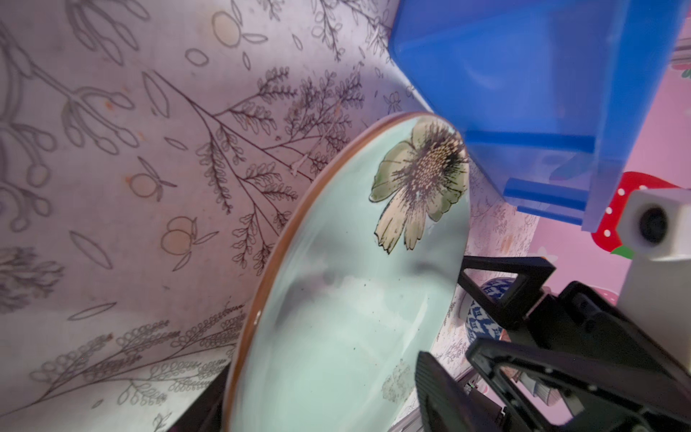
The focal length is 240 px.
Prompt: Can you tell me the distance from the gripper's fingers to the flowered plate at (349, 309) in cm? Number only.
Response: 4.6

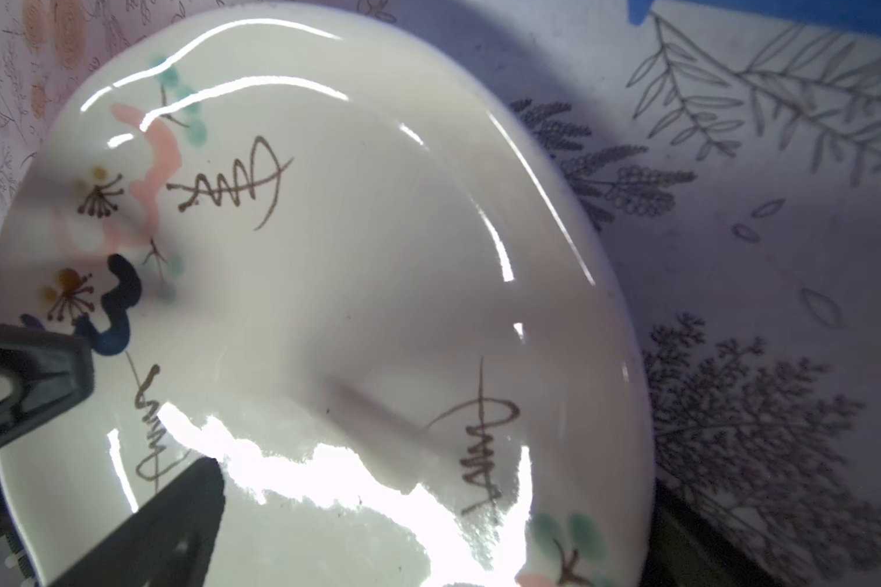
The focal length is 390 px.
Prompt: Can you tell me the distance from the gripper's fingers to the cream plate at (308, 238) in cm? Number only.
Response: 6.8

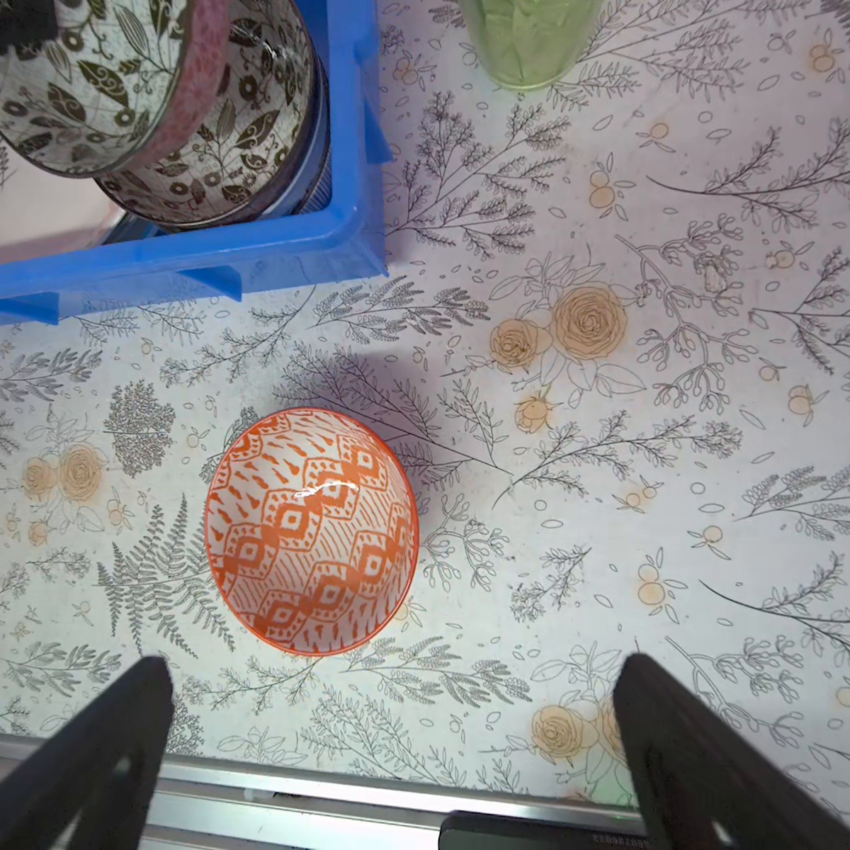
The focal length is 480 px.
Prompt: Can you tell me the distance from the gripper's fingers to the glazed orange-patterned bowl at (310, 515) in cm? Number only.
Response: 20.4

